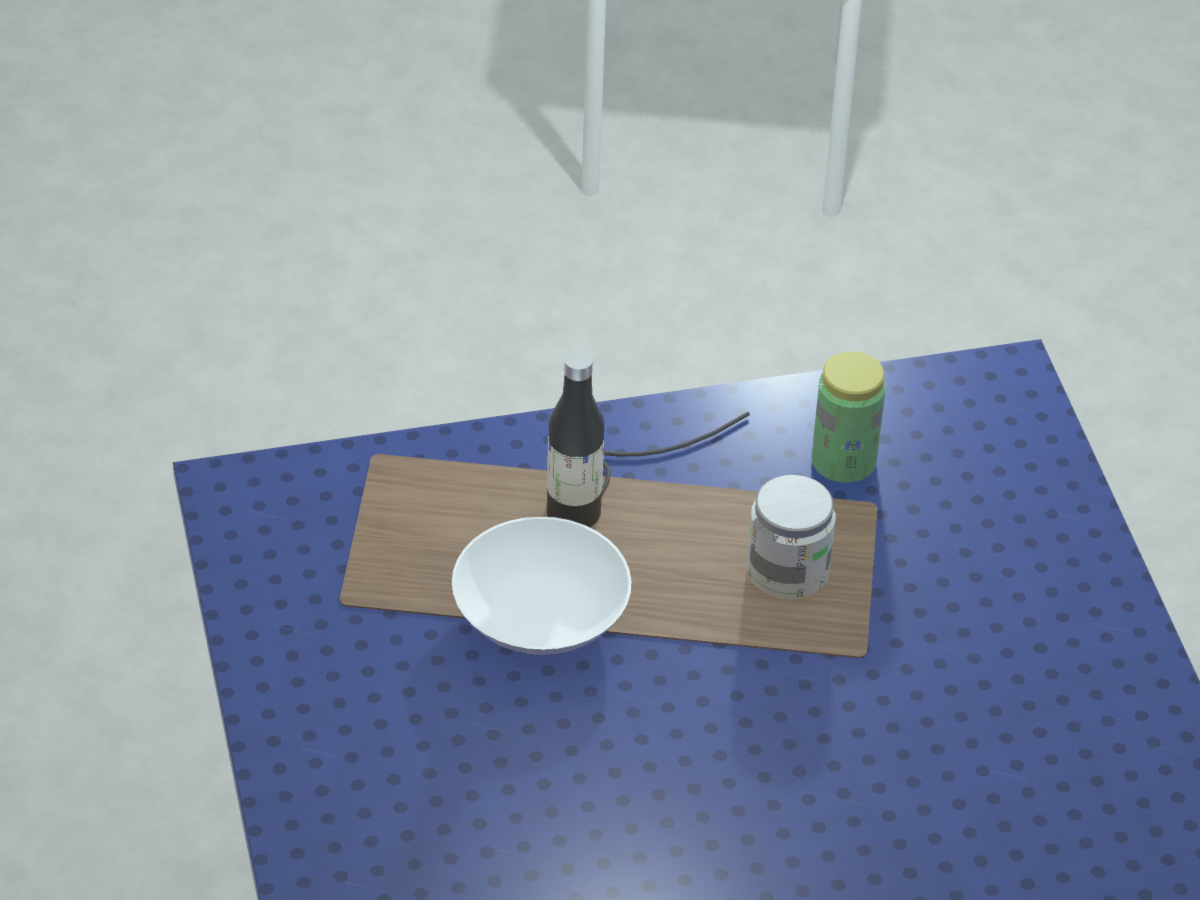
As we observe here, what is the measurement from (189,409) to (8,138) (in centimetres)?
69.2

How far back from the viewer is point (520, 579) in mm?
3638

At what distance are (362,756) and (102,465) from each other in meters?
1.510

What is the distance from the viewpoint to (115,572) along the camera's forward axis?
4.729m

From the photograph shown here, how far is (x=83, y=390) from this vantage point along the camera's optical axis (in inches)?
196.11

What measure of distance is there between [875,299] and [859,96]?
486mm

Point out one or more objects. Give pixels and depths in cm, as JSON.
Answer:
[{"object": "bowl", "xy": [541, 584], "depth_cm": 363.6}]

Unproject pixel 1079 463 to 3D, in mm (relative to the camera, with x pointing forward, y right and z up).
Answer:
(3797, 538, -15)

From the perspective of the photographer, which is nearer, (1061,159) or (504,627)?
(504,627)

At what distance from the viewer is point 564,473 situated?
363.7 cm

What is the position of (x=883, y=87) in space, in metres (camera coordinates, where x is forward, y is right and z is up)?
(5.528, 0.463, 0.592)

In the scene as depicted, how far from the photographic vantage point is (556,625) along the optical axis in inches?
141.53

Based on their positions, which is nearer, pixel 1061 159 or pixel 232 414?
pixel 232 414

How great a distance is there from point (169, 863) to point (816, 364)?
129.9 cm

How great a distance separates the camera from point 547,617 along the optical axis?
11.819ft

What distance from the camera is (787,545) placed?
3.569 m

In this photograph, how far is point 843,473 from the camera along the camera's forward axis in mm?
3748

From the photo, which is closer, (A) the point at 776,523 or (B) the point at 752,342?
(A) the point at 776,523
